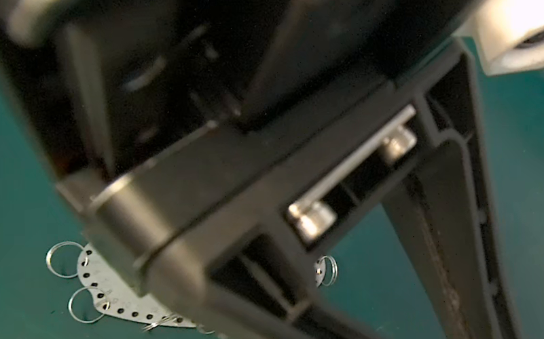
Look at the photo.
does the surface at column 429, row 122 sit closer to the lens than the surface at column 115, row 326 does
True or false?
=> True.
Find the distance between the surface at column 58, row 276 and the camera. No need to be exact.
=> 15 inches.
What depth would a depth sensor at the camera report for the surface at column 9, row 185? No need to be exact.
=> 17 inches.
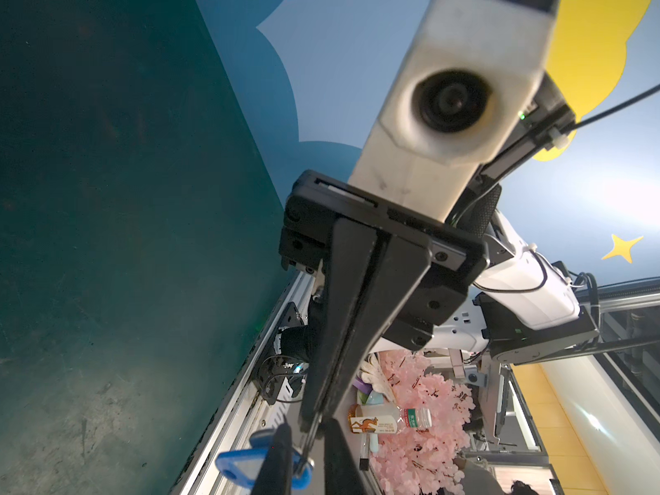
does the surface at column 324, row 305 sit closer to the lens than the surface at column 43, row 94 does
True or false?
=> True.
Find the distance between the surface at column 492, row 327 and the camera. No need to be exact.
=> 16 inches.
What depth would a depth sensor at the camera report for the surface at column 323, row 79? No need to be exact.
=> 24 inches.
